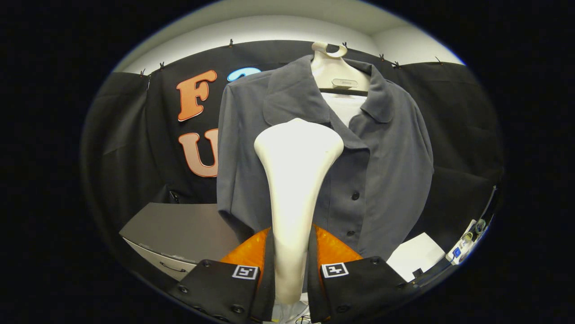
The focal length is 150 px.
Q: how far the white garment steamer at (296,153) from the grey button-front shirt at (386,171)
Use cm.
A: From the white garment steamer at (296,153) to the grey button-front shirt at (386,171) it is 21.8 cm.
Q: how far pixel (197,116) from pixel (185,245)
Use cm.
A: From pixel (197,116) to pixel (185,245) it is 85.7 cm.
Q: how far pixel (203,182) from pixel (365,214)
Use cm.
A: From pixel (203,182) to pixel (365,214) it is 104.1 cm.
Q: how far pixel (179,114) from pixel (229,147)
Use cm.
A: From pixel (179,114) to pixel (229,147) it is 94.2 cm.
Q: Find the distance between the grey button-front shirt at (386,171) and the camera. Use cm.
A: In camera coordinates, the grey button-front shirt at (386,171) has a depth of 24.8 cm.
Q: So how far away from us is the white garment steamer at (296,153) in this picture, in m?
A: The estimated depth of the white garment steamer at (296,153) from the camera is 0.133 m.
